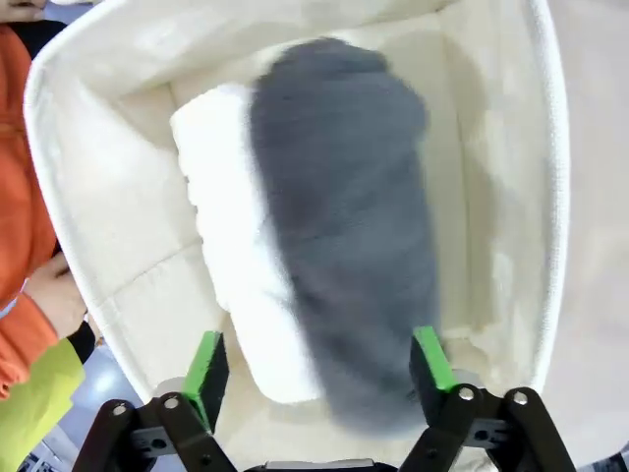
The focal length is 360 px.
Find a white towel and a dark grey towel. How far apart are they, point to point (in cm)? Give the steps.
White towel: at (210, 132), depth ≈ 18.4 cm
Dark grey towel: at (337, 125), depth ≈ 17.5 cm
Offset across the image ≈ 6.9 cm
Depth offset = 18.4 − 17.5 = 0.9 cm
Distance = √(offset across the image² + depth offset²) = √(6.9² + 0.9²) = 7.0 cm
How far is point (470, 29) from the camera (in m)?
0.163
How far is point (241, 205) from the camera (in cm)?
19.7
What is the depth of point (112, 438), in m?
0.077
